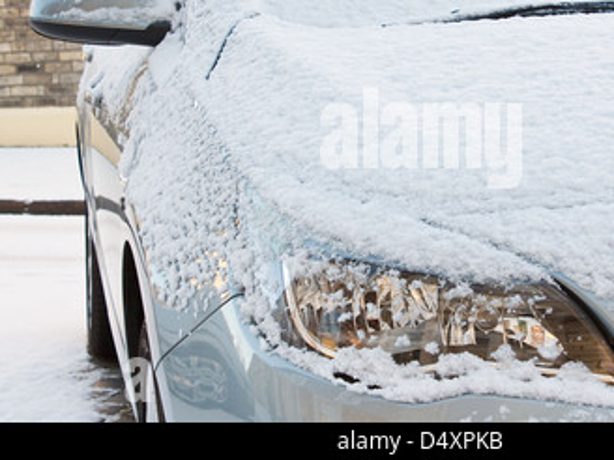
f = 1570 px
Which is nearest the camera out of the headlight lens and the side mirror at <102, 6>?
the headlight lens

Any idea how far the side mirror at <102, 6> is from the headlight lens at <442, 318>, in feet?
4.0 ft

